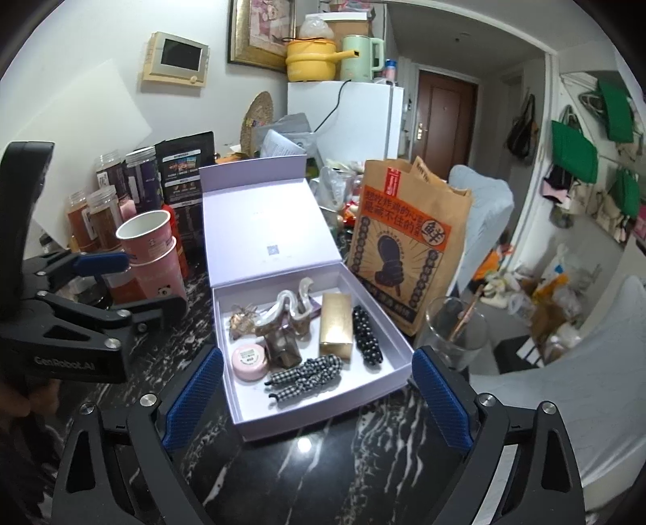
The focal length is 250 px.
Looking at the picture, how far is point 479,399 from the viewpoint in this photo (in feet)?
0.224

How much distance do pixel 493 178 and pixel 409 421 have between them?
2.972 meters

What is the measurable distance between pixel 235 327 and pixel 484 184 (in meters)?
0.790

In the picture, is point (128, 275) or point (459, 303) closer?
point (459, 303)

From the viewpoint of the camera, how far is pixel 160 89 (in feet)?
1.370

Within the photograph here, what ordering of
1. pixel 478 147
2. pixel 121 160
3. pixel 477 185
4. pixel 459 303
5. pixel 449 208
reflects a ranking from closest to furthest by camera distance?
pixel 449 208 < pixel 459 303 < pixel 121 160 < pixel 477 185 < pixel 478 147

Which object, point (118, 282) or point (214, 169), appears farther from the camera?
point (214, 169)

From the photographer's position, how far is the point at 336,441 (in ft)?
0.787

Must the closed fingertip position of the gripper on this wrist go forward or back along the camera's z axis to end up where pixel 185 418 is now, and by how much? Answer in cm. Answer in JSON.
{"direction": "back", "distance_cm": 5.7}

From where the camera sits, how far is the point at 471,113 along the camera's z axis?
8.298ft

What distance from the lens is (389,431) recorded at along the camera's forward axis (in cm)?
24.7

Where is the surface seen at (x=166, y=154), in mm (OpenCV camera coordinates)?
(-310, -248, 394)

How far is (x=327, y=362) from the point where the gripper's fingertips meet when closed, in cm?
18.0

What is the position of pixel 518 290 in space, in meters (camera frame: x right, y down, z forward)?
(1.543, 0.116, 1.459)

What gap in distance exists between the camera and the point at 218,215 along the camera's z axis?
425 millimetres

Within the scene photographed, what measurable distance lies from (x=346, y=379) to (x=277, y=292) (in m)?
0.182

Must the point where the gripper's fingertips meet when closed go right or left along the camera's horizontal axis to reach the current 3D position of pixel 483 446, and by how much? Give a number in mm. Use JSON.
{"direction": "right", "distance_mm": 48}

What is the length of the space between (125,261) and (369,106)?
102.6 centimetres

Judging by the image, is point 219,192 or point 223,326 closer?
point 223,326

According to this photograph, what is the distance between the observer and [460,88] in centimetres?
235.6

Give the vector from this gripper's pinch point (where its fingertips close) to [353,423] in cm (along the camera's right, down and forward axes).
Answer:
(4.1, 14.0, 12.8)

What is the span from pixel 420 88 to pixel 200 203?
12.250 ft

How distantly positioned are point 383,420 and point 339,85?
111.0cm

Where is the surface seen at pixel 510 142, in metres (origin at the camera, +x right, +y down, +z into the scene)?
(1.588, -1.104, 1.370)

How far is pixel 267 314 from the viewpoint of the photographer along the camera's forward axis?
0.330 metres

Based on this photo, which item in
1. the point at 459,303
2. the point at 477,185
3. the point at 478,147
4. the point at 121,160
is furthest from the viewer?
the point at 478,147

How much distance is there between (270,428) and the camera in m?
0.229
